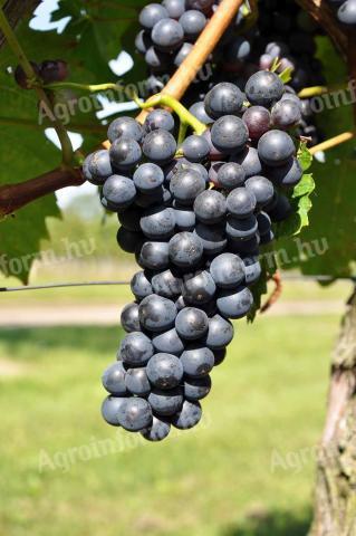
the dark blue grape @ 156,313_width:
0.6 inches
